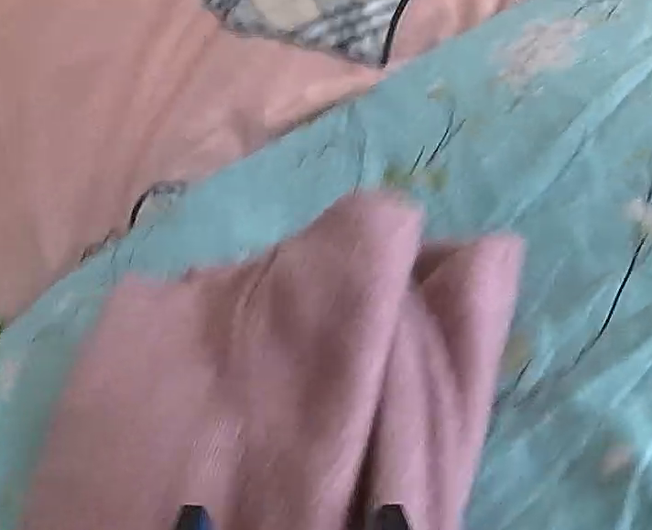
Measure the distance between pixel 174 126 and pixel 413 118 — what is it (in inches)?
8.63

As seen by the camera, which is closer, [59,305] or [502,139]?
[502,139]

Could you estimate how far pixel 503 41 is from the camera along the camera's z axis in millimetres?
352

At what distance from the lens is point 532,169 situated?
0.880 ft

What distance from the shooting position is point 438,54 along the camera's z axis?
1.284 ft

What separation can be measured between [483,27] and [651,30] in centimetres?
13.3

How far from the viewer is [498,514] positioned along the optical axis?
0.567ft

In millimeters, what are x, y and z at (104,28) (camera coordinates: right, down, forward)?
(-175, -204, 413)

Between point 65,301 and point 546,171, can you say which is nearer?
point 546,171

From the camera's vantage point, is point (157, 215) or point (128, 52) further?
point (157, 215)

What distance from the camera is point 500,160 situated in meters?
0.287

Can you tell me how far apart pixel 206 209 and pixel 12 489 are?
29.6cm

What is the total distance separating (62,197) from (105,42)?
6.75 inches

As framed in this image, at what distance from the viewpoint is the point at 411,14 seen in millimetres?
408

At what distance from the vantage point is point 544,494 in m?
0.167

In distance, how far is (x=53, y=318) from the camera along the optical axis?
532mm

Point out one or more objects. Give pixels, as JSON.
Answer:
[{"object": "mauve knit garment", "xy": [286, 469]}]

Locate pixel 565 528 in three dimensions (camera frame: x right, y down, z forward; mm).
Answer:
(78, 79, 152)
